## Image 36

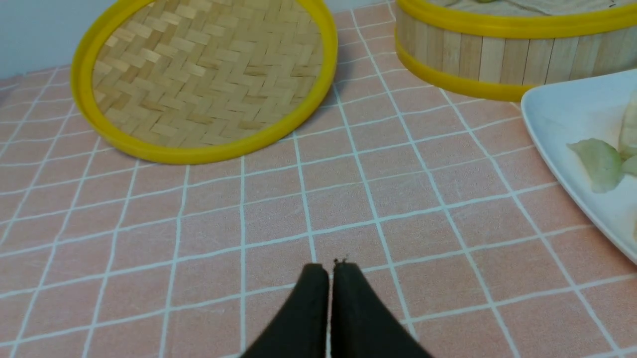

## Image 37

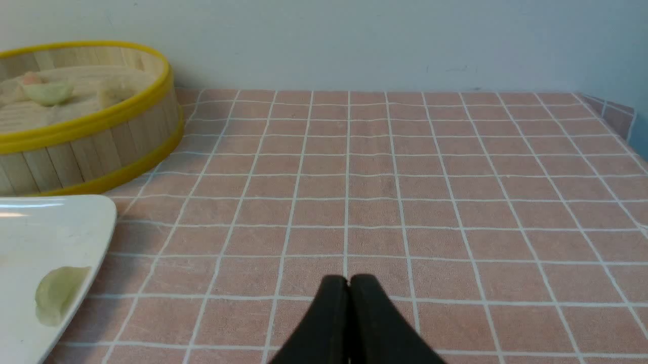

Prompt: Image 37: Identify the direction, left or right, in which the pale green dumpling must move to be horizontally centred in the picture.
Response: right

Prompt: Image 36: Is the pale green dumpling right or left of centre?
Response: right

